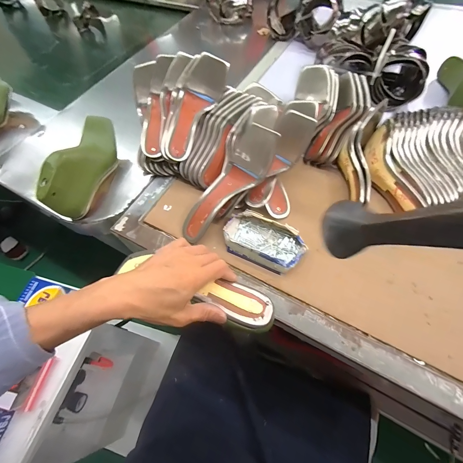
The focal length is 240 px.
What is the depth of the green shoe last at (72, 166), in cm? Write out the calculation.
Endpoints: (109, 119), (52, 210)
Actual span ~ 22.1 cm
Span in pixels = sqrt((109 - 52)**2 + (210 - 119)**2) = 107 px
Distance from the camera = focal length * actual span / span in pixels = 240 * 22.1 / 107 = 49.6 cm
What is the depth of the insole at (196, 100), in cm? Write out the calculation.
Endpoints: (220, 58), (165, 154)
Actual span ~ 22.5 cm
Span in pixels = sqrt((220 - 165)**2 + (154 - 58)**2) = 111 px
Distance from the camera = focal length * actual span / span in pixels = 240 * 22.5 / 111 = 48.6 cm
